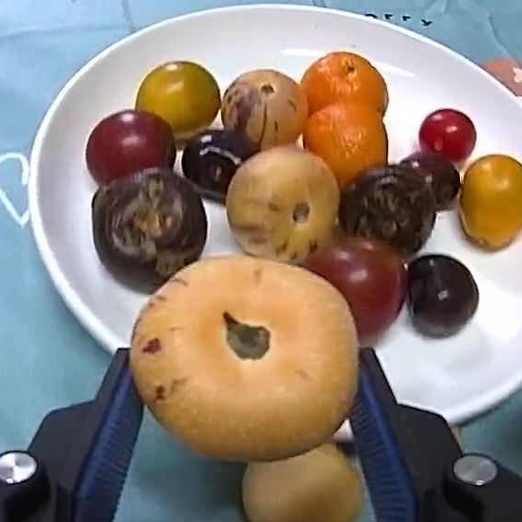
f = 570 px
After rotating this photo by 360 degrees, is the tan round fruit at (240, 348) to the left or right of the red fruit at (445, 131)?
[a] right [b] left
[b]
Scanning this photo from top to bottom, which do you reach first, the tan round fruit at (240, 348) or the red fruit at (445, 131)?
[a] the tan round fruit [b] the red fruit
[b]
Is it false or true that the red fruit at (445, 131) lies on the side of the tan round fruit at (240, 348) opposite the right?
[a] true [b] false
[b]
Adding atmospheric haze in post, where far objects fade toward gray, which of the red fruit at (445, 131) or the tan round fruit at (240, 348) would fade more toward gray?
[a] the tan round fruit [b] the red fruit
[b]
